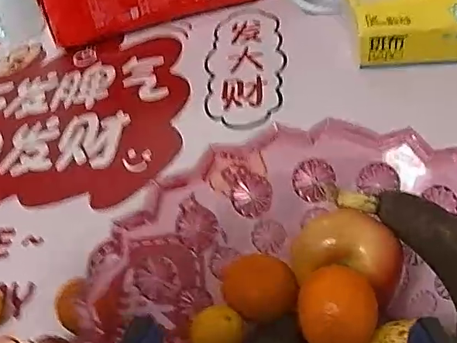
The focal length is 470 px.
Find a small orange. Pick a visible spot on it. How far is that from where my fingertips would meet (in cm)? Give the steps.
Where the fingertips would meet: pixel (287, 330), depth ~ 12.9 cm
Small orange: pixel (336, 309), depth ~ 21.9 cm
Forward = object depth - fingertip depth = 21.9 - 12.9 = 9.0 cm
Right of the fingertips ~ 2.4 cm
Down from the fingertips ~ 1.5 cm
Straight-line distance = sqrt(forward**2 + right**2 + down**2) = sqrt(9.0**2 + 2.4**2 + 1.5**2) = 9.4 cm
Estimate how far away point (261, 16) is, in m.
0.544
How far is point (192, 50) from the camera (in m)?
0.508
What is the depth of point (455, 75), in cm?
44.2
